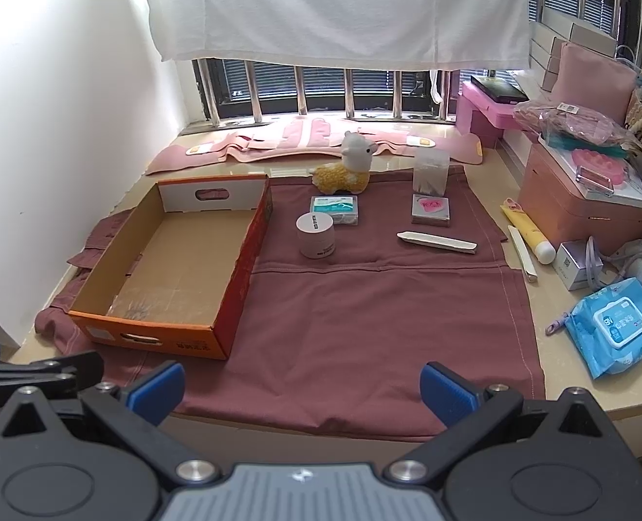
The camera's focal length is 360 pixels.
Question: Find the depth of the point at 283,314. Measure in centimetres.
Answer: 46.9 centimetres.

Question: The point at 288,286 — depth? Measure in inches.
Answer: 19.9 inches.

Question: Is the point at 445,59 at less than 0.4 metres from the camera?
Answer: No.

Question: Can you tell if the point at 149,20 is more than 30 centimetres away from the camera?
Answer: Yes.

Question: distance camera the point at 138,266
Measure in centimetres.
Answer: 55.7 centimetres.

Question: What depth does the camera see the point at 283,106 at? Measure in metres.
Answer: 1.026 metres.

